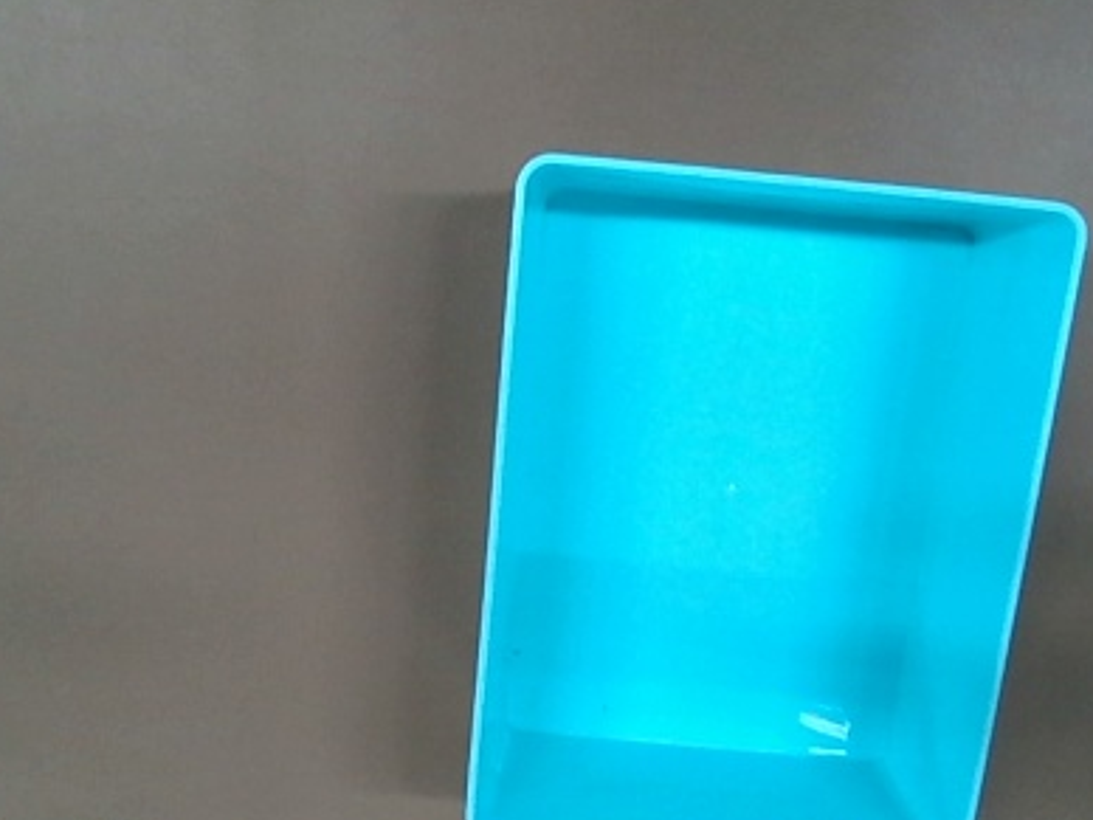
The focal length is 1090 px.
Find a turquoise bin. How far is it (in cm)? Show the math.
Pixel: (781, 384)
Opposite edges: (493, 496), (1026, 541)
Size in the image = √((1026 − 493)² + (541 − 496)²) = 535 px
True size ≈ 24.4 cm
Depth = focal length × true size / size in the image = 1090 × 24.4 / 535 = 49.7 cm
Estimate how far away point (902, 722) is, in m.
0.553
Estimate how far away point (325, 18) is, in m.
0.506
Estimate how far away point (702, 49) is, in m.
0.506
